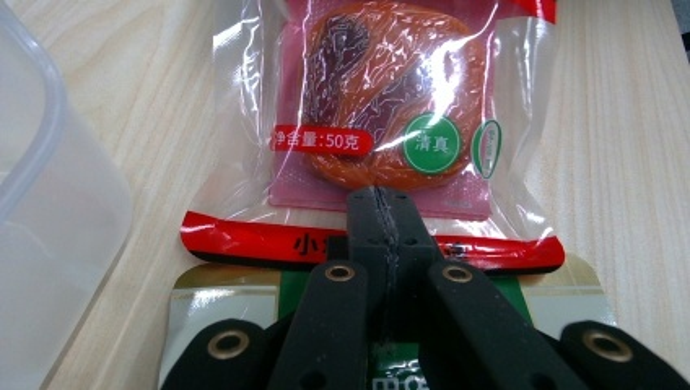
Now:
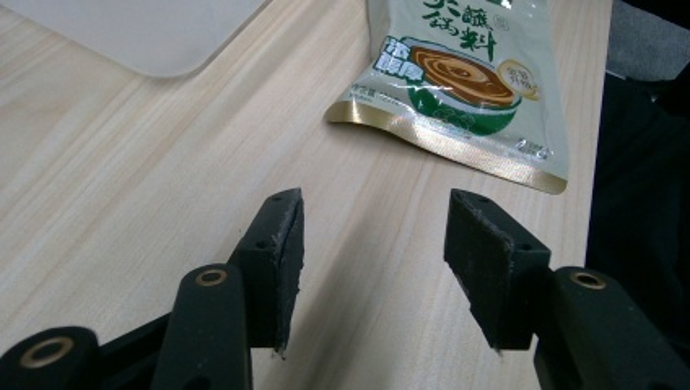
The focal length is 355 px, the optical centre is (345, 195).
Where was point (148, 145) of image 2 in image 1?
out of view
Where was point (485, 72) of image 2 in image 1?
out of view
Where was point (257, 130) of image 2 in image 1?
out of view
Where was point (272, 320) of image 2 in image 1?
on the gripper
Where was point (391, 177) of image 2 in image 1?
out of view
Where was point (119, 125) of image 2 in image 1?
out of view
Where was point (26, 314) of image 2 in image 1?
out of view
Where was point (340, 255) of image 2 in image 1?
out of view
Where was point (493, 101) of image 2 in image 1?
out of view
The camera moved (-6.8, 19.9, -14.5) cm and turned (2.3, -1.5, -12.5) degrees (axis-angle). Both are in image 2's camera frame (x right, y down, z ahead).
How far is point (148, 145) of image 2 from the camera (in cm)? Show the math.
Same point in image 1: out of view, so can't triangulate
Depth: about 15.3 cm
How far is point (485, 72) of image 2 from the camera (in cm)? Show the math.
Same point in image 1: out of view, so can't triangulate
Depth: about 18.7 cm
